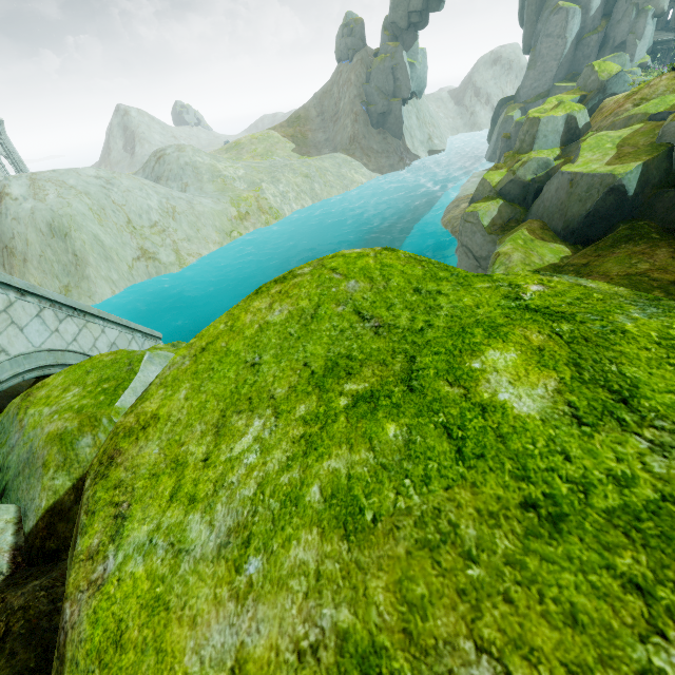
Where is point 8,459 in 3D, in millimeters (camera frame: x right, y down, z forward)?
(-3924, 1455, 4031)

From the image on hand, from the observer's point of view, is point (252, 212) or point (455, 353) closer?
point (455, 353)

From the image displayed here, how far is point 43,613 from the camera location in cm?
267

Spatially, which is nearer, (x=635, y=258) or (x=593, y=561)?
(x=593, y=561)

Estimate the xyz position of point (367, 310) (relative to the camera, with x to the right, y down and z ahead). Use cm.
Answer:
(14, -13, 160)

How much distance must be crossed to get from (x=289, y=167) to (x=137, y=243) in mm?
21486

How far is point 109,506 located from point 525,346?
1560 millimetres

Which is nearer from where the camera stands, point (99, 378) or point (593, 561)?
point (593, 561)

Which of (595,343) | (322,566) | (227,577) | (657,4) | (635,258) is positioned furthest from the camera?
(657,4)

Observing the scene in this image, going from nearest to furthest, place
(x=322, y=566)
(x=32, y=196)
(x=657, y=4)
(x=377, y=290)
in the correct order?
(x=322, y=566) → (x=377, y=290) → (x=32, y=196) → (x=657, y=4)

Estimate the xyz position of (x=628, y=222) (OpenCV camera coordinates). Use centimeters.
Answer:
(1148, -456, 1334)

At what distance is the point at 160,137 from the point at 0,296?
8538 centimetres

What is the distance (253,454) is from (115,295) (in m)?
31.4

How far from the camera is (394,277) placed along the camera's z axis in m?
1.78

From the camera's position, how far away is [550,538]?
0.65 meters

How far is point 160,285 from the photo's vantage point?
29.2m

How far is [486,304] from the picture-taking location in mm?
1356

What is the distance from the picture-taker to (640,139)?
1434cm

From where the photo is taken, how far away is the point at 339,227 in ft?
128

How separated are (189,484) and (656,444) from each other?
51.8 inches

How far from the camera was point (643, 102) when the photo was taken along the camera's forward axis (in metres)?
16.4

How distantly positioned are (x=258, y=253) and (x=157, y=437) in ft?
113

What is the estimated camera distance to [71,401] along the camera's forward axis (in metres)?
4.10
